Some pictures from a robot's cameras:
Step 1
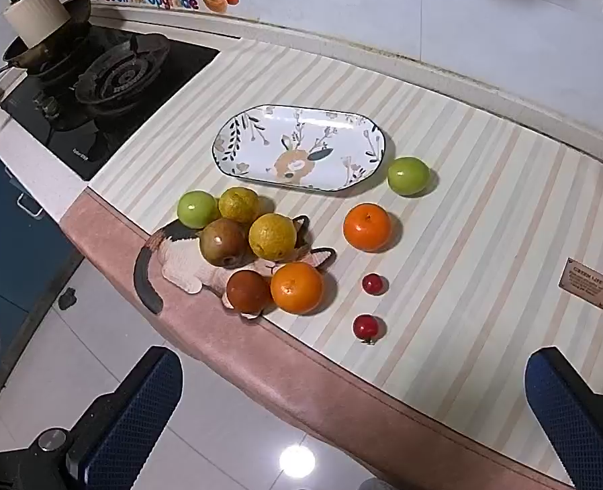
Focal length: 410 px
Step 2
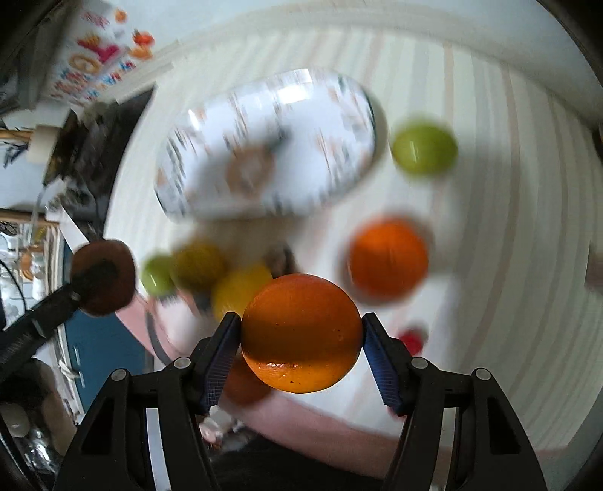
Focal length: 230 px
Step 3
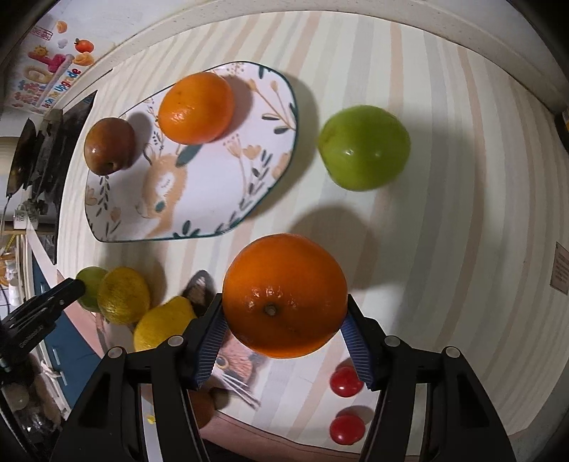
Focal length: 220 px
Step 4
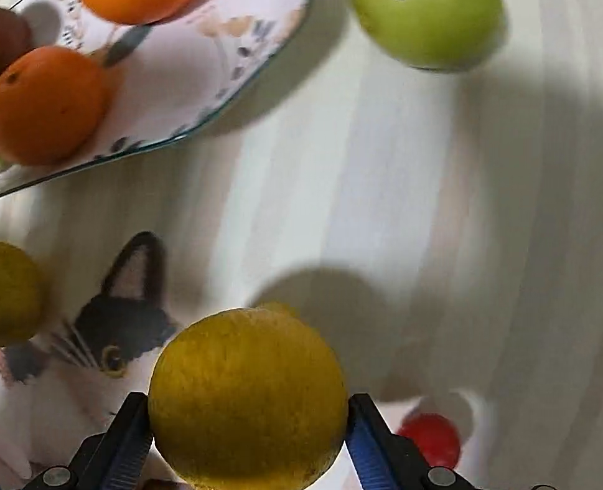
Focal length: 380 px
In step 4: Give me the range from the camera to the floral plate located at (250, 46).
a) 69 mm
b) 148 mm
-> b
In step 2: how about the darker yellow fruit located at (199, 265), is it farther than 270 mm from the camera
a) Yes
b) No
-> b
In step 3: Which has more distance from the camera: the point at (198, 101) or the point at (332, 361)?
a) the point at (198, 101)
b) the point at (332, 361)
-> b
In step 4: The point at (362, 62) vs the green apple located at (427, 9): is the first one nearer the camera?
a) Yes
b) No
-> b
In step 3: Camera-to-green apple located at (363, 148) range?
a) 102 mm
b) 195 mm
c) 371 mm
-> a
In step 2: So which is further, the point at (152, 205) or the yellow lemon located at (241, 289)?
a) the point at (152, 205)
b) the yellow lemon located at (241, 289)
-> a
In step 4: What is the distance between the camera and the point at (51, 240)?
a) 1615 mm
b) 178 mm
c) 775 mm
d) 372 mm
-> b
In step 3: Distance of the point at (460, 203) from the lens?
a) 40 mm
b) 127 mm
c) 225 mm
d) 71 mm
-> b
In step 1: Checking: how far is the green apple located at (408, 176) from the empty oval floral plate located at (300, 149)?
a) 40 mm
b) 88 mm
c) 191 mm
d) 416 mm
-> c
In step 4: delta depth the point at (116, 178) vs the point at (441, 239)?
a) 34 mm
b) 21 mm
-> a
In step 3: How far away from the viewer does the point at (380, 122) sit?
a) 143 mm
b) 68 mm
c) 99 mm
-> c
